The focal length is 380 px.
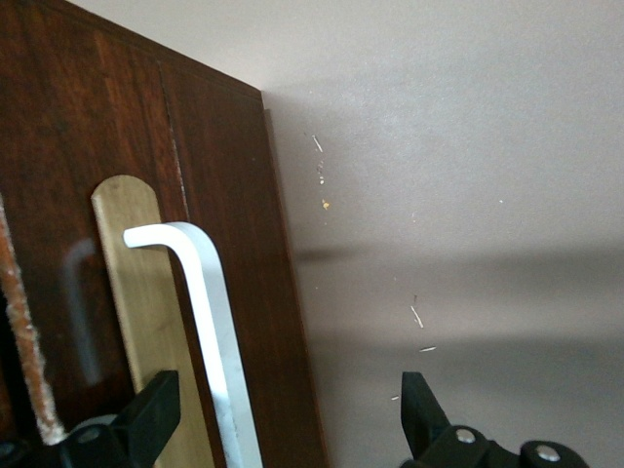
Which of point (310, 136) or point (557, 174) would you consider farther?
point (310, 136)

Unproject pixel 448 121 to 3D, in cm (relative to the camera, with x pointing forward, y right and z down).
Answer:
(24.0, 8.5, -7.5)

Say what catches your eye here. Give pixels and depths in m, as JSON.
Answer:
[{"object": "white handle", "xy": [210, 322], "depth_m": 0.134}]

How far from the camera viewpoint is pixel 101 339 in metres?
0.130

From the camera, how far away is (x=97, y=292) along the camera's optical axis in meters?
0.131

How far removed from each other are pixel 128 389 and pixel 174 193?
85 millimetres

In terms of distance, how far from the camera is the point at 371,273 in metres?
0.272

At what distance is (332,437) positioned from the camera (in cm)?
30.1

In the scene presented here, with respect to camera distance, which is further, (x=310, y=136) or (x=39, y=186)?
(x=310, y=136)

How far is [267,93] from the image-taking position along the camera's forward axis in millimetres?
281

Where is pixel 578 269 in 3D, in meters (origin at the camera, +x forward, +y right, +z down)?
(0.225, 0.158, 0.019)

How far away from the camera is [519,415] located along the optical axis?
24.9 cm

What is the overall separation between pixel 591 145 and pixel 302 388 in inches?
9.55

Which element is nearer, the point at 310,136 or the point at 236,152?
the point at 236,152

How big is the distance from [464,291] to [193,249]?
0.187 metres

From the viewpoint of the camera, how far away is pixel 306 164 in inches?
10.94

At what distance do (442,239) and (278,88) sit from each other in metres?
0.160

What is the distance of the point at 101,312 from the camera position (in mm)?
131
